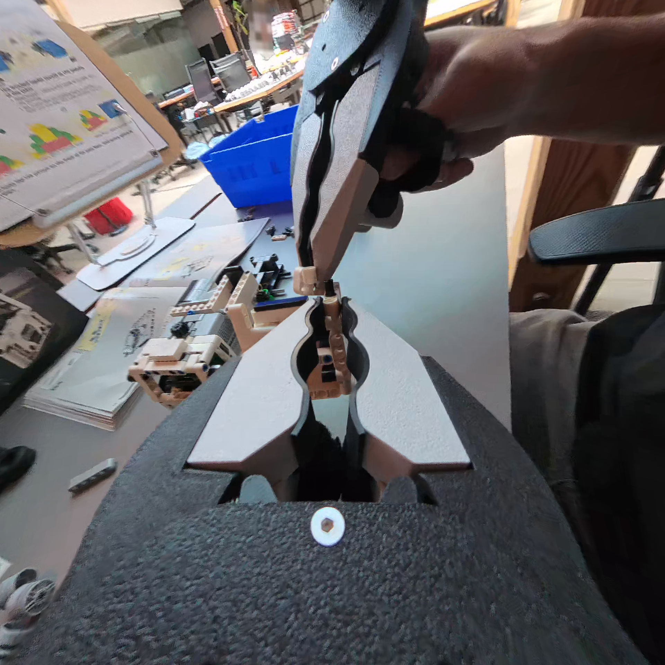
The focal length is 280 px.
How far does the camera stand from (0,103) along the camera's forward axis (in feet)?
1.259

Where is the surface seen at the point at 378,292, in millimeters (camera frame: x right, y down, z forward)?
(48, -42, 291)

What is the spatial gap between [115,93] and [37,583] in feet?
2.119

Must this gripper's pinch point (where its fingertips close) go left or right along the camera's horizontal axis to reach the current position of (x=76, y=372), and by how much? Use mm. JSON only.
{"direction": "left", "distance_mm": 313}

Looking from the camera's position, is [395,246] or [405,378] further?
[395,246]

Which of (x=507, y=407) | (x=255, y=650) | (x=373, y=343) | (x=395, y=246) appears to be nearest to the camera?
(x=255, y=650)

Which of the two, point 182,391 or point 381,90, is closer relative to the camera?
point 381,90

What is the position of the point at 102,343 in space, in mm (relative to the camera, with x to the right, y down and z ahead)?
(-300, 14, 364)

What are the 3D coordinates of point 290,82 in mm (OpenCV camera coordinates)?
(-460, -2708, 3027)

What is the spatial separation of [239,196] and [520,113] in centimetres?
49.5

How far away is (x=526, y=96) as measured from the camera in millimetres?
161

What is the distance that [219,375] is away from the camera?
88 mm

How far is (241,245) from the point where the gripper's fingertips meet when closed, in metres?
0.351

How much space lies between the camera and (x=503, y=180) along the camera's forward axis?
1.184 ft

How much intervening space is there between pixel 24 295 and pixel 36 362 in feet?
0.283

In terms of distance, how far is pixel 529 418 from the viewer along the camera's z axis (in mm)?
319

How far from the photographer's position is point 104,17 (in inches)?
184.73

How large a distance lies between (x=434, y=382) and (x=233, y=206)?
1.972 feet

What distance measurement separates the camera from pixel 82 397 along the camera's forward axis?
0.306 m

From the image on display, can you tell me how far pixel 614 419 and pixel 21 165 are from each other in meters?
0.748

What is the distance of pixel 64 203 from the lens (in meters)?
0.395

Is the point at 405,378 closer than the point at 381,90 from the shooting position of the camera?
Yes

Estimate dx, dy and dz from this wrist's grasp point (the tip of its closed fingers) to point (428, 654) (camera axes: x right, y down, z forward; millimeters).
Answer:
(13, 57, -115)

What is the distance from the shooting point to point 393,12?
12.1cm

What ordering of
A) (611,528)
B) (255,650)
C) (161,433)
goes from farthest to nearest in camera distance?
(611,528), (161,433), (255,650)

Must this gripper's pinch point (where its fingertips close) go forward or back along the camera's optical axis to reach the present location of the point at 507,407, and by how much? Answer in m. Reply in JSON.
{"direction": "forward", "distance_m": 0.030}

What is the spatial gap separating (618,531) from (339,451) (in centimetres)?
21.9
